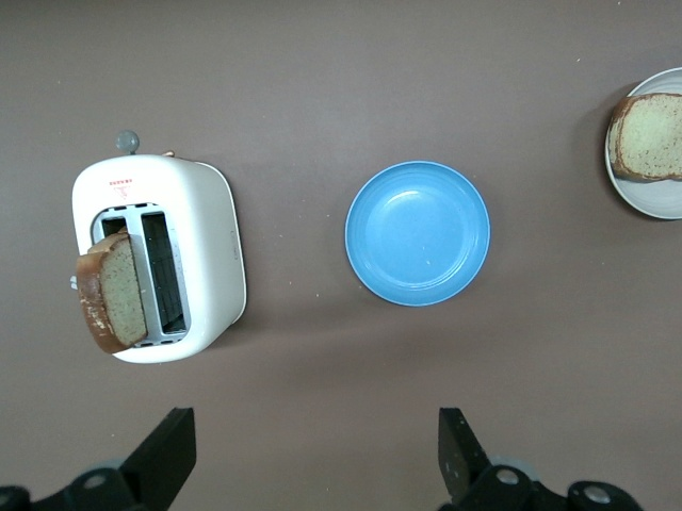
Input: Suppose another picture is butted against this photo's right edge. Is the toaster nearer that shared border than the opposite edge?
Output: no
Input: Holding the toaster still, which way must the gripper be shifted, right or left as the camera sees it, to end up at the toaster?
Output: left
